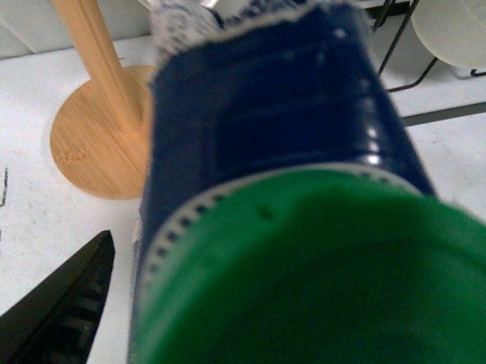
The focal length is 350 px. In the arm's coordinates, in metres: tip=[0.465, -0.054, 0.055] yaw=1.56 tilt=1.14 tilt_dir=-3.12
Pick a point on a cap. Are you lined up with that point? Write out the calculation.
Cap: at (311, 278)
Where the gripper would land if lowered straight down: (236, 234)
Error right in the picture ≈ 0.016 m
Error up in the picture ≈ -0.018 m
Picture right, in the arm's axes = (cos(yaw), sin(yaw)) = (cos(1.56), sin(1.56)) = (0.011, 1.000)
Picture up, in the arm's axes = (-sin(yaw), cos(yaw)) = (-1.000, 0.011)
Move = error right * picture right + error up * picture up = 0.016 * (0.011, 1.000) + (-0.018) * (-1.000, 0.011) = (0.018, 0.016) m
New position = tip + move = (0.465, -0.054) + (0.018, 0.016) = (0.483, -0.038) m
Distance to move = sqrt(0.018^2 + 0.016^2) = 0.024 m
Lined up (within 0.02 m)? 0.024 >= 0.02, so no
